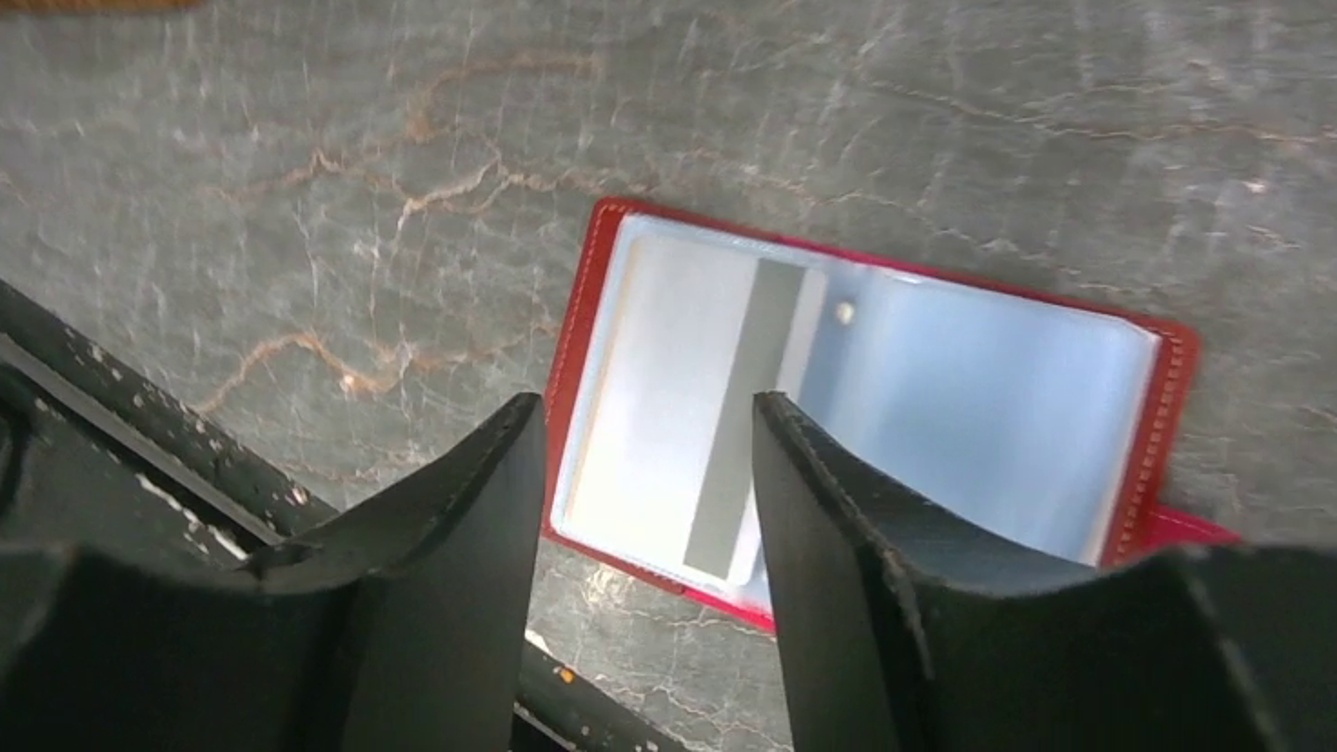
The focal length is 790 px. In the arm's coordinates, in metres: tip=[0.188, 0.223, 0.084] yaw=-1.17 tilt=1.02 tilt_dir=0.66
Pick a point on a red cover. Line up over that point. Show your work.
Red cover: at (1148, 525)
Going straight down, the gripper lands at: (747, 401)
Error right in the image ≈ 0.093 m
Error up in the image ≈ -0.027 m
Image right, in the arm's axes = (cos(yaw), sin(yaw)) = (cos(-1.17), sin(-1.17)) = (0.390, -0.921)
Image up, in the arm's axes = (-sin(yaw), cos(yaw)) = (0.921, 0.390)
Move = error right · image right + error up · image up = 0.093 · (0.390, -0.921) + (-0.027) · (0.921, 0.390) = (0.011, -0.096) m
Target = tip + move = (0.188, 0.223) + (0.011, -0.096) = (0.199, 0.127) m
Length of the move = √(0.011² + (-0.096)²) = 0.097 m
Lined up before the move (within 0.02 m)? 0.097 ≥ 0.02, so no
